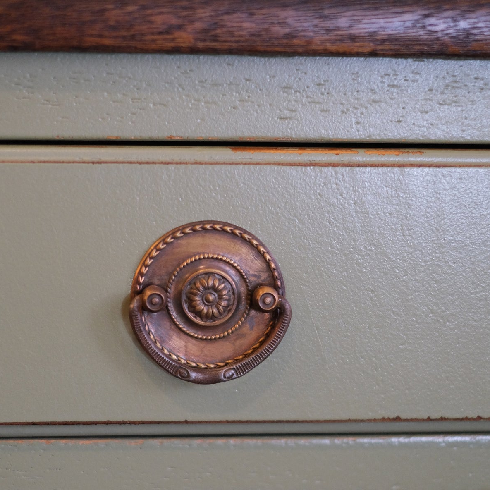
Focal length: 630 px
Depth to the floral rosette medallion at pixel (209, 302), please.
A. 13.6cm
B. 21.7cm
B. 21.7cm
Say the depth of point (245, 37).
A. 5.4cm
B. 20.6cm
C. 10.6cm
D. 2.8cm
B. 20.6cm
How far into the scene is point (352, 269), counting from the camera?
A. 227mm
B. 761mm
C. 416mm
A. 227mm
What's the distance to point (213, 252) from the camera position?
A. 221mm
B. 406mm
A. 221mm
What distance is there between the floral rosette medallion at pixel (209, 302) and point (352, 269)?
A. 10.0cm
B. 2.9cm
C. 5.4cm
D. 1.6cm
C. 5.4cm
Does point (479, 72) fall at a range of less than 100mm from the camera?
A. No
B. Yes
A. No
